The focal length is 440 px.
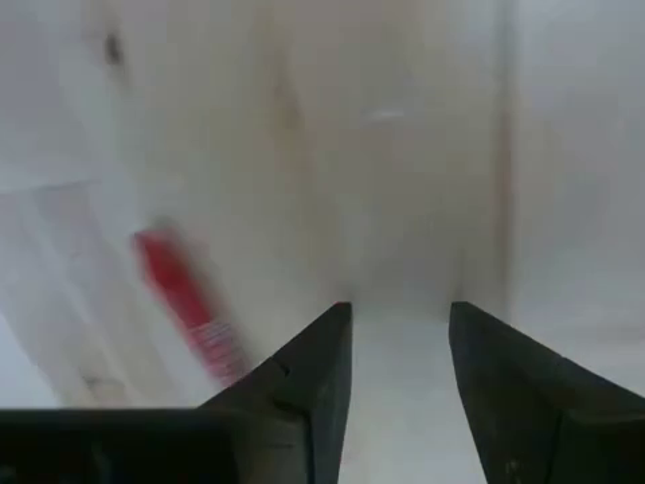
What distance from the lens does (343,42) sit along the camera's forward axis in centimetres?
8.4

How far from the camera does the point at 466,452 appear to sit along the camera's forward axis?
0.134 m

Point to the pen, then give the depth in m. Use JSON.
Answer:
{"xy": [187, 316], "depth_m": 0.118}

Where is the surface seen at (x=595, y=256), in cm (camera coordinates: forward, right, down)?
(9.8, 6.6, 0.3)

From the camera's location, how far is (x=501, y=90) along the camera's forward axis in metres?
0.085

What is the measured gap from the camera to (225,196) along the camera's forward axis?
10.2 centimetres

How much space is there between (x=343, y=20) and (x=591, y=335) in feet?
0.322

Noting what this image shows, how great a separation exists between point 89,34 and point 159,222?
41 millimetres

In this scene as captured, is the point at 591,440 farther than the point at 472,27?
No

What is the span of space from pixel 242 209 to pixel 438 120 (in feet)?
0.158

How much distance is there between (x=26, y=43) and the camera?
3.62 inches

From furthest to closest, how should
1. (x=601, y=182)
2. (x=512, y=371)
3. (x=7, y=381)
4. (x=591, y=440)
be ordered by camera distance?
(x=7, y=381) > (x=601, y=182) > (x=512, y=371) > (x=591, y=440)

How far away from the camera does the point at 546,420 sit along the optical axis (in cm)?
5.9

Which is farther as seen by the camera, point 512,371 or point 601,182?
point 601,182

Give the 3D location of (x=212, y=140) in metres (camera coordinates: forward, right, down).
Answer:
(0.097, -0.023, -0.022)

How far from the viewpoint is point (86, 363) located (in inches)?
5.22

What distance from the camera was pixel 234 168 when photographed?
99 millimetres
